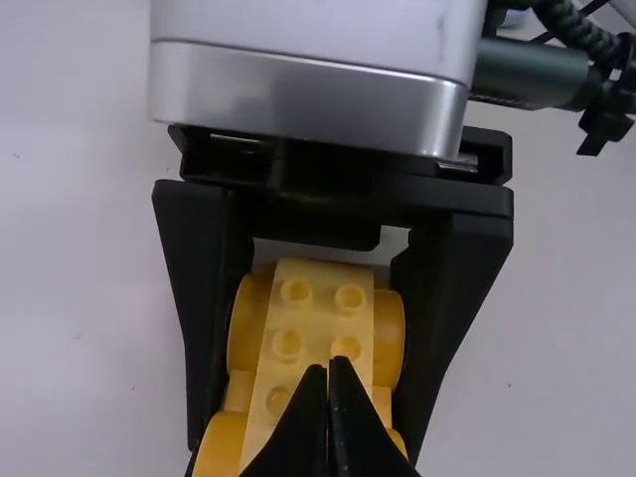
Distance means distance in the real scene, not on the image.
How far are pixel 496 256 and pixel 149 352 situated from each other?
0.394ft

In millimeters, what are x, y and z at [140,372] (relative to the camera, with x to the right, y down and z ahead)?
(-65, 45, 135)

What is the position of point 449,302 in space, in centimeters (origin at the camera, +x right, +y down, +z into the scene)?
(3.3, 1.6, 10.4)

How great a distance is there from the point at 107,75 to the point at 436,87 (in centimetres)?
23.9

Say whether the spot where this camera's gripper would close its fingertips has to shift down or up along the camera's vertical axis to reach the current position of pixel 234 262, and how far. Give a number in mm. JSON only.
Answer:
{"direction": "up", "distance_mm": 28}

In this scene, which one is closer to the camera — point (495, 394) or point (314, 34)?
point (314, 34)

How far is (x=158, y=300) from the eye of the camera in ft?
0.497

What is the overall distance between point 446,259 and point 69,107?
222mm

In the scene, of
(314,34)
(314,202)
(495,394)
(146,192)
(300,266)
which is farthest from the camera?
(146,192)

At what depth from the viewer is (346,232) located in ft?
0.515

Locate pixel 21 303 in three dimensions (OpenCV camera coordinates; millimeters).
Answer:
(-115, 23, 144)

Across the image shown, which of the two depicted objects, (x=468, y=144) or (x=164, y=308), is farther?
(x=164, y=308)

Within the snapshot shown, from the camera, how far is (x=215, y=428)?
0.103 m

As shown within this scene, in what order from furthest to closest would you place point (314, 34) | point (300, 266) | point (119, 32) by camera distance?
point (119, 32) → point (300, 266) → point (314, 34)

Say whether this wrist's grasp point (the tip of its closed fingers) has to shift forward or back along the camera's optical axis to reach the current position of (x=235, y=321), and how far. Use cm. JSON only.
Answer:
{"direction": "forward", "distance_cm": 2.0}

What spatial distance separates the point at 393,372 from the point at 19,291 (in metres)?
0.142

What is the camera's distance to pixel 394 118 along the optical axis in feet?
0.227

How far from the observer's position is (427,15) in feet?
0.217

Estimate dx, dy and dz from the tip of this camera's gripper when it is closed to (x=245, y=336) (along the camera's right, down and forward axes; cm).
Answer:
(-2.4, -0.7, 1.8)

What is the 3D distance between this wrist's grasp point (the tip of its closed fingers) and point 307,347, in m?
0.016

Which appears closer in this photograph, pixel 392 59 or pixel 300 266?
pixel 392 59

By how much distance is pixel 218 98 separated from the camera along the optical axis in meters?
0.070

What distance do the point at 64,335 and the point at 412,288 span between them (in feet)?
0.409

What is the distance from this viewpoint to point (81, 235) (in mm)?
165

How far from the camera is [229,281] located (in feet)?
0.364

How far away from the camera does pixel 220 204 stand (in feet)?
0.323

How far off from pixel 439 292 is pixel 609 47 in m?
0.067
